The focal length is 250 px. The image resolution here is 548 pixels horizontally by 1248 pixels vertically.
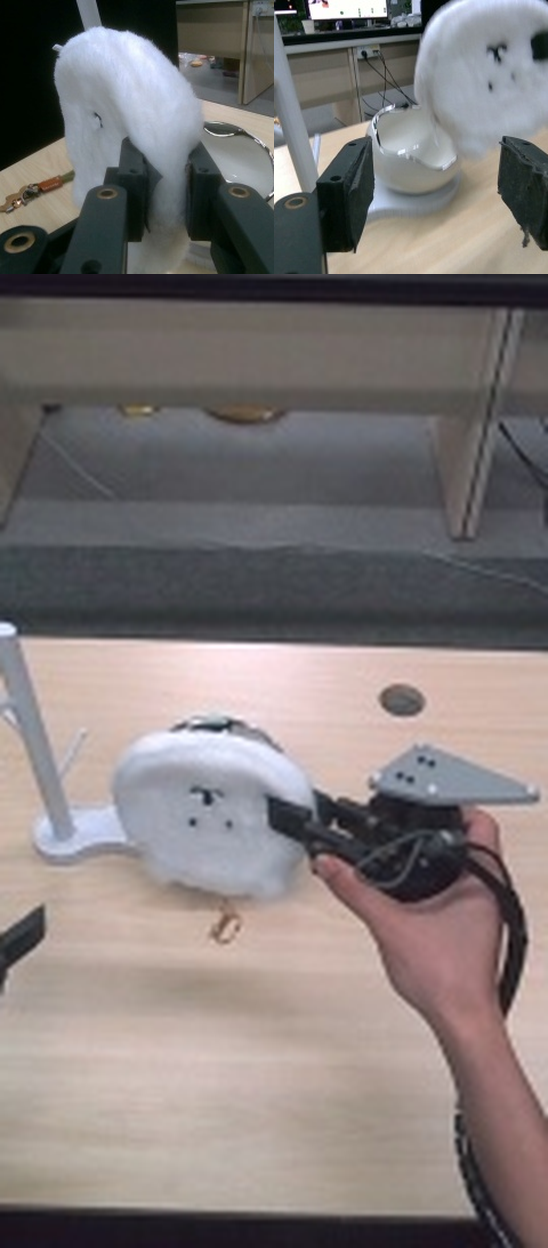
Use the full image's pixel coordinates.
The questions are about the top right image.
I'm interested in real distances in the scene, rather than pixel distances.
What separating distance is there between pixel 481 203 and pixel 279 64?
0.278 meters

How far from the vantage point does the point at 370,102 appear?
221.0 centimetres

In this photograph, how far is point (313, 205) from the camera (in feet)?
0.221

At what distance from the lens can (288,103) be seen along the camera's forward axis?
0.218 m

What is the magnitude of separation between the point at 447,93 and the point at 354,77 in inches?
57.21

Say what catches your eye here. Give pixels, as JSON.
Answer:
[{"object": "white bowl", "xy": [413, 154]}]

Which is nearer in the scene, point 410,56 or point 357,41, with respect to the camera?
point 357,41

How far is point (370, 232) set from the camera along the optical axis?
29.3cm

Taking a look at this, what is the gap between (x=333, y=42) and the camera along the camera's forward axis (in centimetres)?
132.4

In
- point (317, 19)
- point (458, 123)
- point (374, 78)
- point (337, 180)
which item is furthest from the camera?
point (317, 19)

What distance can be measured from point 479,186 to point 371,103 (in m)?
1.931

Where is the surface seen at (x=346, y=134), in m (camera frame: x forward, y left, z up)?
(0.527, 0.136, 0.006)

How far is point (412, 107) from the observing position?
1.157 ft

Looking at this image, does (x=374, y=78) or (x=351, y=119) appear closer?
(x=374, y=78)

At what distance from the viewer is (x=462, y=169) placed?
1.296 ft

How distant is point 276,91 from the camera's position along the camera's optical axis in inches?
8.30

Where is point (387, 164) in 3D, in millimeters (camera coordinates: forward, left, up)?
(293, 27, -33)

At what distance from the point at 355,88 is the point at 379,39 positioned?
342 millimetres
